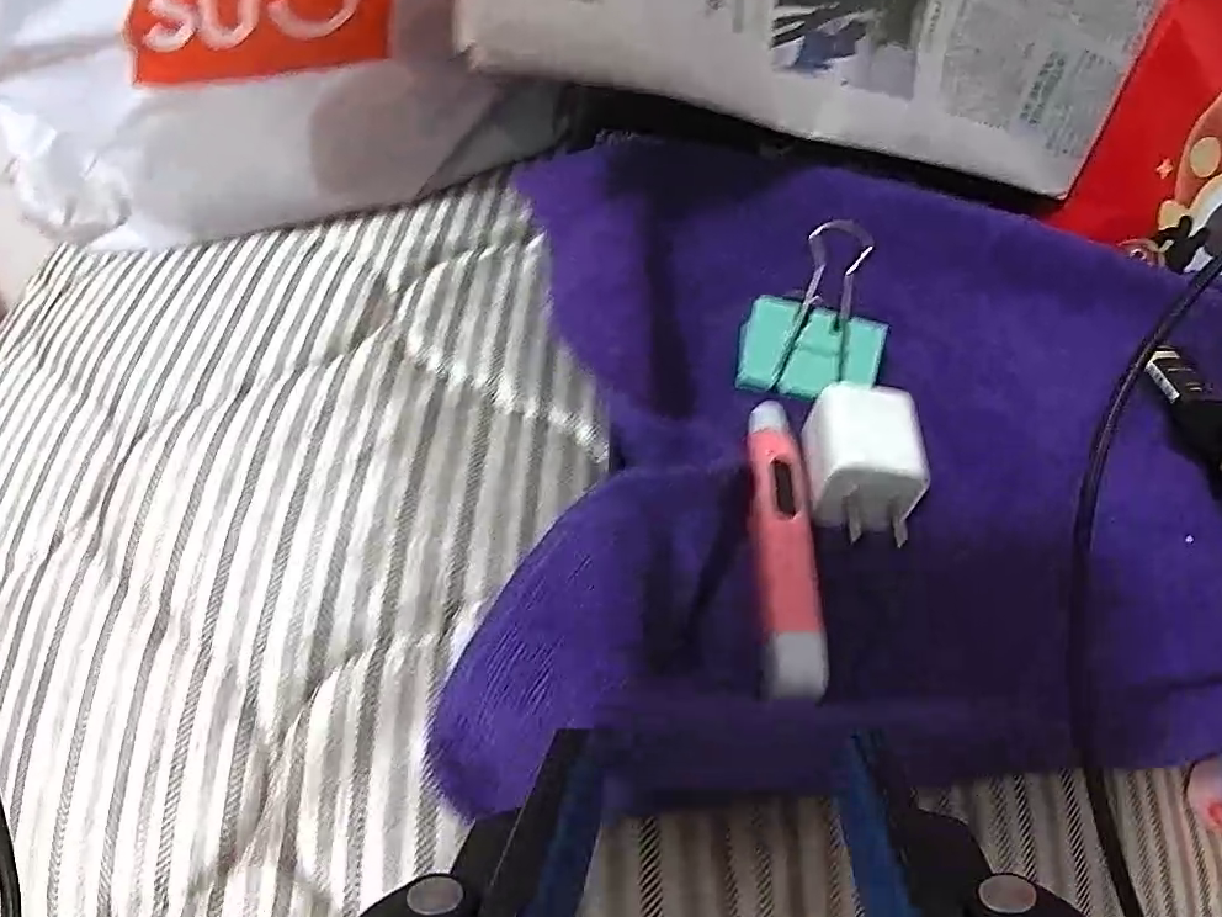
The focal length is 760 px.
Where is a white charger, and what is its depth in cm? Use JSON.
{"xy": [865, 459], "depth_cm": 18.4}
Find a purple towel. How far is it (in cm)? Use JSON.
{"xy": [1041, 395], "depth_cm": 25.7}
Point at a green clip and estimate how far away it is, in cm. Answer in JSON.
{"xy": [813, 345], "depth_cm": 21.8}
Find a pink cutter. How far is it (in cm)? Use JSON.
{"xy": [789, 555], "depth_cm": 17.5}
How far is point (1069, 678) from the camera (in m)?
0.193
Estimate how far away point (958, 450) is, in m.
0.229
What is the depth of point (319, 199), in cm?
21.8
